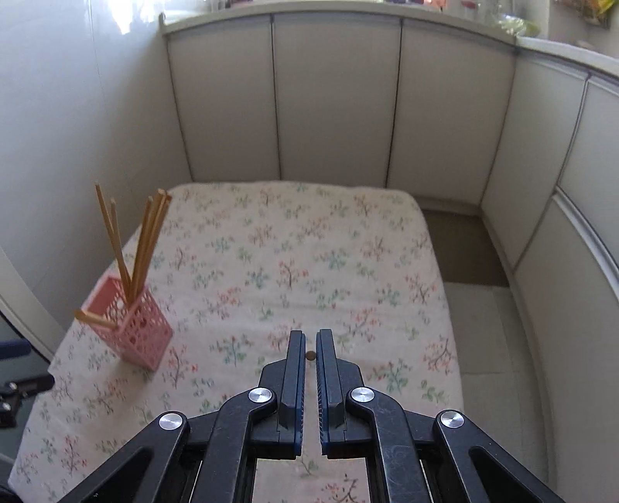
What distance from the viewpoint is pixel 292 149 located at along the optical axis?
0.956m

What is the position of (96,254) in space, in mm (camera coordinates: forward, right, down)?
(628, -585, -18)

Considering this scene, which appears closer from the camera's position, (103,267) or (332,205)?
(332,205)

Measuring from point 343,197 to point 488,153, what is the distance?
0.666 metres

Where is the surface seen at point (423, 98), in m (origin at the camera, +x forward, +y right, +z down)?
(0.754, 0.351, -0.512)

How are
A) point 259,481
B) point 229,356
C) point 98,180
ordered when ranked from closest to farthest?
point 259,481
point 229,356
point 98,180

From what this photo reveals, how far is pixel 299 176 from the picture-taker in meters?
1.029

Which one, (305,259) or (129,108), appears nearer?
(305,259)

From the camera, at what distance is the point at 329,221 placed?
20.47 inches

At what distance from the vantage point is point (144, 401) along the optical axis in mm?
278

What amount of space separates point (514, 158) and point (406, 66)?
1.449 feet

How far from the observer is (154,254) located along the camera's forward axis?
1.541 ft

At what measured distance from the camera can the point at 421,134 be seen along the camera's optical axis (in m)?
0.840

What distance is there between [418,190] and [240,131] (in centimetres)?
67.8

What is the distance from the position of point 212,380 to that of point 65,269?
1.787 feet

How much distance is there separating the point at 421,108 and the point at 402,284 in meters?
0.673

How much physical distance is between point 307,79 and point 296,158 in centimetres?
29.0

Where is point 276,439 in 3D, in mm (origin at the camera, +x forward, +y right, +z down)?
(54, -8, 39)

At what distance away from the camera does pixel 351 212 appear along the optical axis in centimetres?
53.5

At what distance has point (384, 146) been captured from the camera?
0.895 m

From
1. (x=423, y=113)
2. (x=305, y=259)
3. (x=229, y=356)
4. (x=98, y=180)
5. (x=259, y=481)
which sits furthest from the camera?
(x=423, y=113)

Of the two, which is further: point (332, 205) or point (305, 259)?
point (332, 205)

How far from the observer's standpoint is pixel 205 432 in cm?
5.3
